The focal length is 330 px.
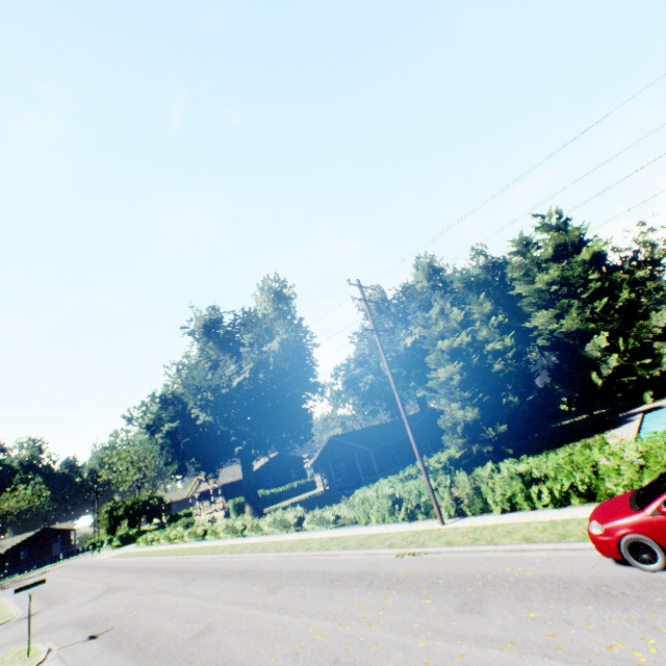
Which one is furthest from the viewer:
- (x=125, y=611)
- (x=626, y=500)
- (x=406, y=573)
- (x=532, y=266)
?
(x=532, y=266)

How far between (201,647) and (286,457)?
4666cm

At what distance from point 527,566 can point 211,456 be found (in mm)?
31569

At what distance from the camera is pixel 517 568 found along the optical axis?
864 cm

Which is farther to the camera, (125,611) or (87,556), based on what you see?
(87,556)

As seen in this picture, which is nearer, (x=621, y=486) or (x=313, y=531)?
(x=621, y=486)

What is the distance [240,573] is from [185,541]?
22620mm

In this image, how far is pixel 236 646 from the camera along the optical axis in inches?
352

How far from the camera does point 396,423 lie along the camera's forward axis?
40125mm

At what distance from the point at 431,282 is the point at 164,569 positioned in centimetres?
4221

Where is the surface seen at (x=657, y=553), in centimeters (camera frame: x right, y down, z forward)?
(665, 451, 683)

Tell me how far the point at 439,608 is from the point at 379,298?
44424mm

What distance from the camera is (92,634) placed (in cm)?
1365

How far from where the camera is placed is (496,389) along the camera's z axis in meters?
28.6

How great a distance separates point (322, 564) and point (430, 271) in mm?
38928

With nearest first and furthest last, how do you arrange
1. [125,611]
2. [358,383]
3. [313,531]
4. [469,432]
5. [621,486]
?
[621,486]
[125,611]
[313,531]
[469,432]
[358,383]

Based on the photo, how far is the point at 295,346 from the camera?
32094 millimetres

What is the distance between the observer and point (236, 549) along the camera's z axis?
21562mm

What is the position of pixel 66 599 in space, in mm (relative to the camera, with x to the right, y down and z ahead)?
(-18098, 18098, 22578)

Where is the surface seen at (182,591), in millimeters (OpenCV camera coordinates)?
(-7218, 12413, 15984)

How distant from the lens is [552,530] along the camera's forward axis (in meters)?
10.1

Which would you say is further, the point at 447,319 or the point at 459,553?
the point at 447,319

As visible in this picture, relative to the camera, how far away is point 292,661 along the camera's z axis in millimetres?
7484
